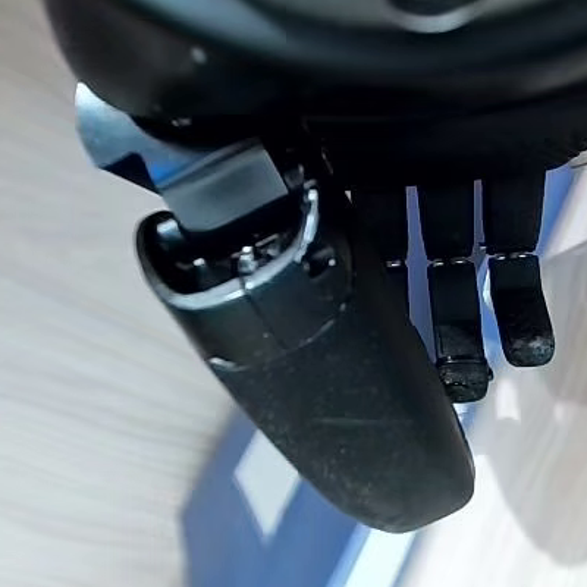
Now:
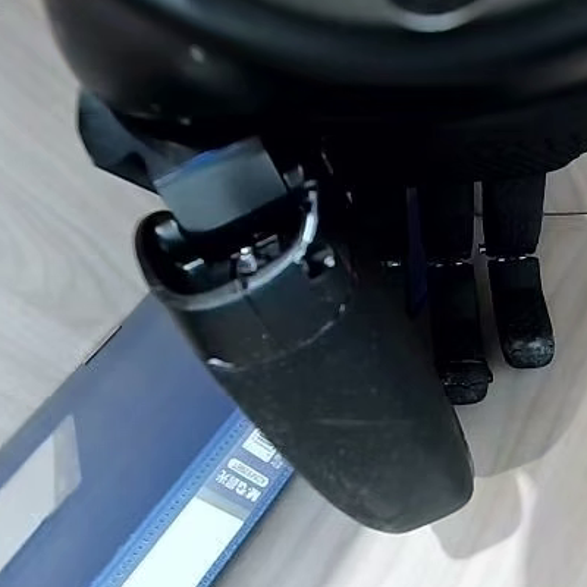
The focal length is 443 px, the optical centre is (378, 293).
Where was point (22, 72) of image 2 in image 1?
hidden
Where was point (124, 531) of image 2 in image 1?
hidden
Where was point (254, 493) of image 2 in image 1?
hidden
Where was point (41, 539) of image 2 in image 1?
hidden
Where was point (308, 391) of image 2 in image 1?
on the gripper
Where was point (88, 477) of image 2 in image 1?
hidden
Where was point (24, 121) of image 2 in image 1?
hidden
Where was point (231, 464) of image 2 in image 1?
hidden
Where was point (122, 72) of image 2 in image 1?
on the gripper
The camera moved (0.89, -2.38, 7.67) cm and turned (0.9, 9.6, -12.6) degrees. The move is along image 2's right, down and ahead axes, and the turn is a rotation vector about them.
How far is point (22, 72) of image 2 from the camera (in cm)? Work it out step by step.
Same point in image 1: hidden, so can't triangulate
Depth by eye ≈ 29.3 cm
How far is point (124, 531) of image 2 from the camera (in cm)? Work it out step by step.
Same point in image 1: hidden, so can't triangulate
Depth by eye ≈ 12.6 cm
